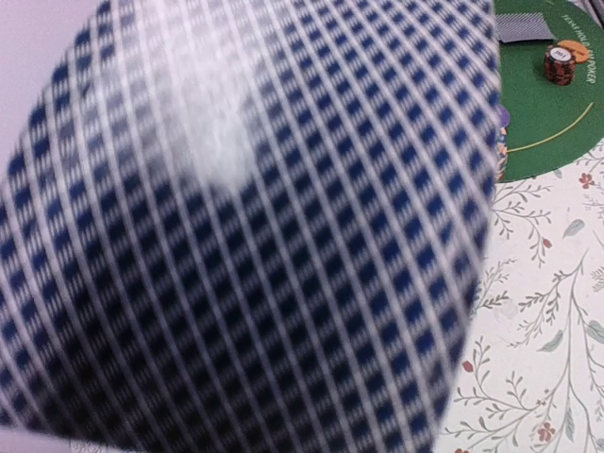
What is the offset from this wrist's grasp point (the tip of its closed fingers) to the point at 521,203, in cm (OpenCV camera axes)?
(21.4, -7.0, 16.7)

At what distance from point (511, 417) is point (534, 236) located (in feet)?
0.53

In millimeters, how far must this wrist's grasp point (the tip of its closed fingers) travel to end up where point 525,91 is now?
399

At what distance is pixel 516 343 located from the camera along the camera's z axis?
0.21 meters

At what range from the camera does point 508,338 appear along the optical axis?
0.22 m

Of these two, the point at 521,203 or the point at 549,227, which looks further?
the point at 521,203

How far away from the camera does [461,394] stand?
0.22m

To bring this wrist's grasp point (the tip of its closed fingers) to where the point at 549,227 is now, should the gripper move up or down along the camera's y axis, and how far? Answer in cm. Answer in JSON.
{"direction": "up", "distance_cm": 4.6}

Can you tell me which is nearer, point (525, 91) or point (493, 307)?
point (493, 307)

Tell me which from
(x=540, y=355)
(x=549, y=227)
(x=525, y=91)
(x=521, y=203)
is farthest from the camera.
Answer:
(x=525, y=91)

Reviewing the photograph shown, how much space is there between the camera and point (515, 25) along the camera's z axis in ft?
1.09

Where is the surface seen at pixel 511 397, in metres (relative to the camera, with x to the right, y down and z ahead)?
(0.174, 0.144, 0.198)

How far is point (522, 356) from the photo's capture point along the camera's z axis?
0.681 ft

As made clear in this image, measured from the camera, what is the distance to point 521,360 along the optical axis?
0.21m

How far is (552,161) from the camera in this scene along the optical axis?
10.05 inches

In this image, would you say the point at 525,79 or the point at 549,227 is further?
the point at 525,79

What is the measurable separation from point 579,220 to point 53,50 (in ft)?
2.30

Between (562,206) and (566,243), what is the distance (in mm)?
38

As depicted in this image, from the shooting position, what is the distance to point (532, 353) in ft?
0.67

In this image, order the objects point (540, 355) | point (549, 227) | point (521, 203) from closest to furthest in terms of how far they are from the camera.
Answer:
point (540, 355)
point (549, 227)
point (521, 203)

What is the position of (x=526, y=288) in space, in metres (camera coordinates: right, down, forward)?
(0.198, 0.058, 0.230)

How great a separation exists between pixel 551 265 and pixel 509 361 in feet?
0.31

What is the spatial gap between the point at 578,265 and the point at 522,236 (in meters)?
0.06

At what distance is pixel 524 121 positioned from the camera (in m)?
0.29

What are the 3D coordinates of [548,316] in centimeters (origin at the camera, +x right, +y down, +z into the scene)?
(21.2, 8.0, 20.9)
